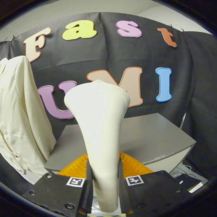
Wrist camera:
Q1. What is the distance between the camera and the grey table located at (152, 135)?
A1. 14.4 in

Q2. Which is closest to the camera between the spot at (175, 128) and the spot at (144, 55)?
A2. the spot at (175, 128)

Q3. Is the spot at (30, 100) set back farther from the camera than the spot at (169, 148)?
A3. no

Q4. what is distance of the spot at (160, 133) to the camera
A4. 14.4 in

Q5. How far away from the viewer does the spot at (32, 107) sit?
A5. 8.9 in

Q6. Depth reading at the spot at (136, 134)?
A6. 15.5 in

